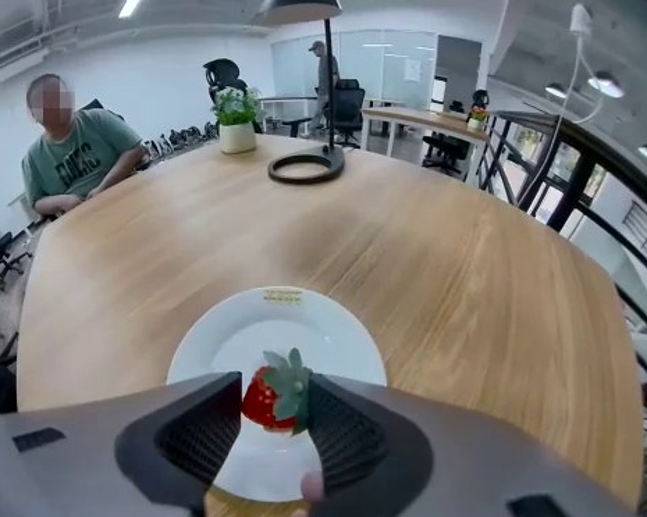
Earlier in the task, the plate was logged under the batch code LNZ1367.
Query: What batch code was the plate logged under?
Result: The plate was logged under batch code LNZ1367.
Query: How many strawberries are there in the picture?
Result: There is one strawberry.
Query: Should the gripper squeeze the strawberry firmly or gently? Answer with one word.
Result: Gently
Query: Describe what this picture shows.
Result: A gripper holds a red strawberry over a white plate on a wooden table in an office, with a person seated at the left and another standing in the background.
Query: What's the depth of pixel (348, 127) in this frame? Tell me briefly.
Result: Somewhere near 2699 mm.
